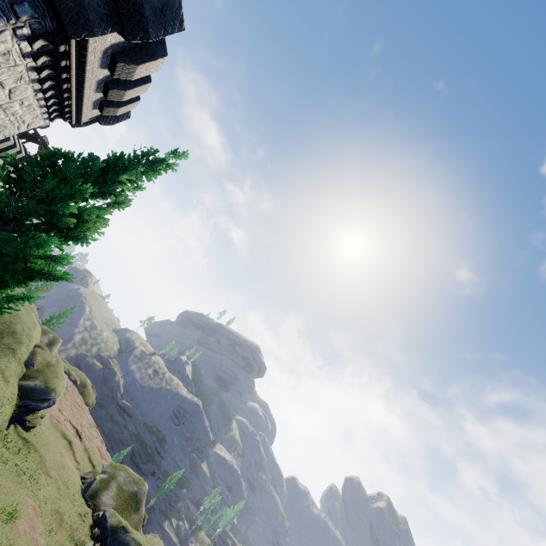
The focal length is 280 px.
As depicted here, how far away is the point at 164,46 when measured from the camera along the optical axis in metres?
9.74

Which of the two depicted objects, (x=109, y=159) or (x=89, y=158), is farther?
(x=109, y=159)

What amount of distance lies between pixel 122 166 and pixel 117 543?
36.1 meters

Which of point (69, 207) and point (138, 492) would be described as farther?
point (138, 492)

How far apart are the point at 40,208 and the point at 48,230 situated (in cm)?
95

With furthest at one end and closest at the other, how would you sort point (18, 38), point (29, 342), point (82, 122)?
point (29, 342)
point (82, 122)
point (18, 38)

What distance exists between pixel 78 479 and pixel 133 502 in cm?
765

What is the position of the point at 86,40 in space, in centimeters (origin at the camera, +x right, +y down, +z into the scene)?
(-511, -635, 749)

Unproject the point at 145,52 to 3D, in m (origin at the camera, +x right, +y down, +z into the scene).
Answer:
(-4.42, -7.58, 9.44)

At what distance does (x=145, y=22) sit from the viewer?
7581mm

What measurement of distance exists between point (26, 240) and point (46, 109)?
1153cm

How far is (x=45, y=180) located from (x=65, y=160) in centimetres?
67

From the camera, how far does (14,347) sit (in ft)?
108

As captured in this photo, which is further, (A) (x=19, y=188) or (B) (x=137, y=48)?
(B) (x=137, y=48)

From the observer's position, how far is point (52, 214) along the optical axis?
5.36 metres

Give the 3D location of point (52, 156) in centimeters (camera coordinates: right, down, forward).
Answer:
(-440, -232, 545)

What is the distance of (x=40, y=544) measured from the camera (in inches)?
802

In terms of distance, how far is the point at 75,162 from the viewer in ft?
18.3

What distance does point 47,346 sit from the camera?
4218 centimetres

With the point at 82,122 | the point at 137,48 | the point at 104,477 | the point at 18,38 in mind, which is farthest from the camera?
the point at 104,477

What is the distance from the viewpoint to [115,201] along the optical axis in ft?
20.4

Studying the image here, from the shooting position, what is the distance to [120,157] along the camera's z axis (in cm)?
626

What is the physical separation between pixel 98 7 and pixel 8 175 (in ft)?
17.4
